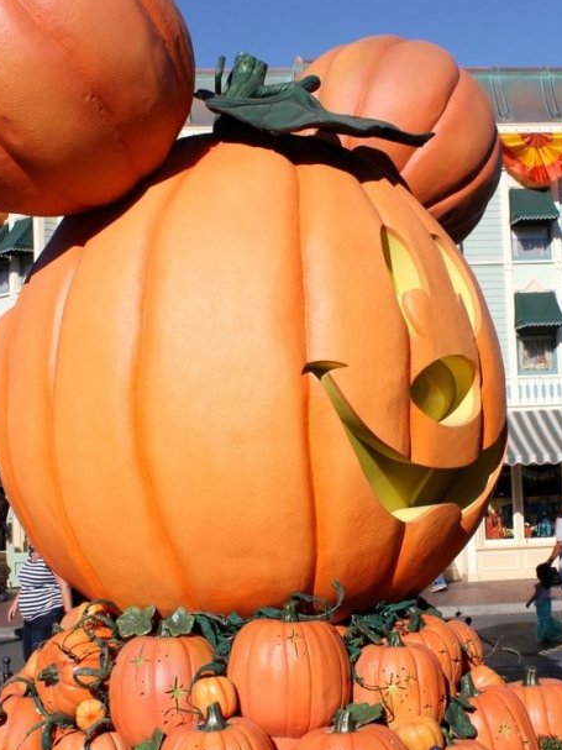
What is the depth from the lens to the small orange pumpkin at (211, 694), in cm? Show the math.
Edge pixels: (189, 697), (237, 697)
Physical span across the view ≈ 21.2 cm
Span in pixels = 237 - 189 = 48 px
Focal length ≈ 1110 px
Distance from the camera = focal length × physical span / span in pixels = 1110 × 21.2 / 48 = 490.2 cm
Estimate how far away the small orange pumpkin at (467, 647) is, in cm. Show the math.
Edge pixels: (457, 617), (477, 666)
Physical span across the view ≈ 27.8 cm
Span in pixels = √((477 - 457)² + (666 - 617)²) = 53 px
Distance from the camera = focal length × physical span / span in pixels = 1110 × 27.8 / 53 = 582.2 cm
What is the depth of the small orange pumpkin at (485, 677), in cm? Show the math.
Edge pixels: (472, 685), (503, 679)
Physical span across the view ≈ 16.4 cm
Span in pixels = √((503 - 472)² + (685 - 679)²) = 32 px
Distance from the camera = focal length × physical span / span in pixels = 1110 × 16.4 / 32 = 568.9 cm
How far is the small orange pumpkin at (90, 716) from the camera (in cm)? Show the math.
Edge pixels: (75, 725), (104, 704)
Physical span across the view ≈ 16.8 cm
Span in pixels = √((104 - 75)² + (725 - 704)²) = 36 px
Distance from the camera = focal length × physical span / span in pixels = 1110 × 16.8 / 36 = 518.0 cm
